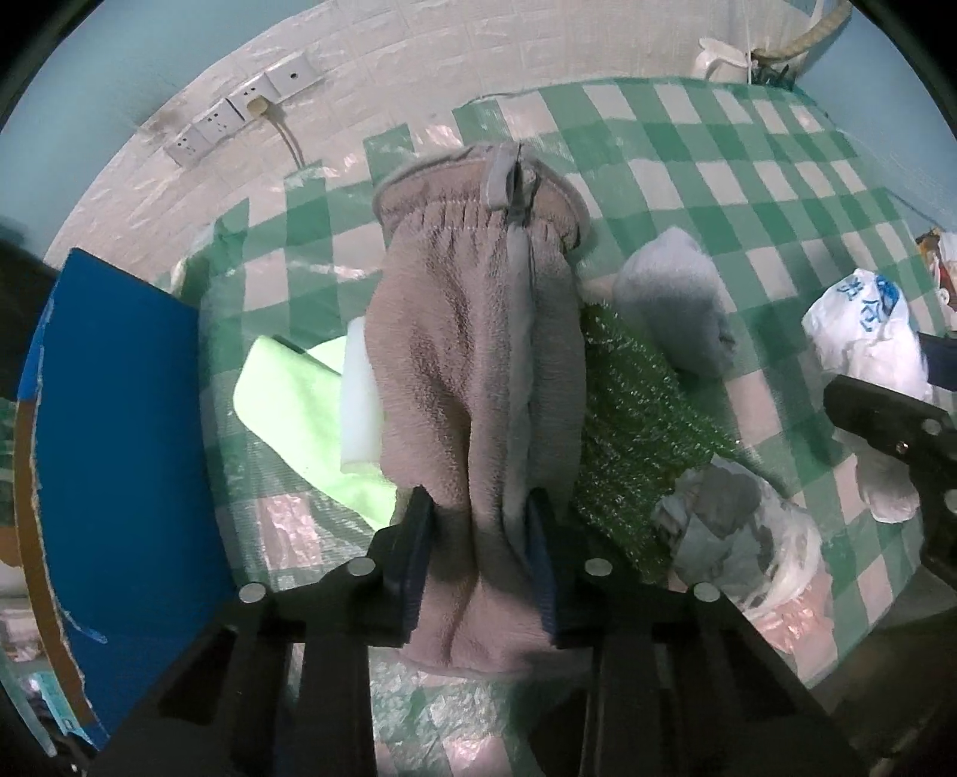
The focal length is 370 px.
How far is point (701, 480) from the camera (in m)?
0.113
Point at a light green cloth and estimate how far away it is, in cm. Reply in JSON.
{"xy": [287, 407], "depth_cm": 15.7}
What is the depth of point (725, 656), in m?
0.046
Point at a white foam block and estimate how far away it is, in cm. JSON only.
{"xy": [358, 407], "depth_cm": 15.2}
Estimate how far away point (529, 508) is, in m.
0.106
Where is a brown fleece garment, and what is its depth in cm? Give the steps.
Position in the image: (472, 358)
Endpoints: (379, 406), (584, 411)
Size in pixels = √((584 - 379)² + (411 - 406)²) = 205 px
Physical size ≈ 6.9 cm
Distance = focal length · physical size / size in pixels = 370 · 6.9 / 205 = 12.5 cm
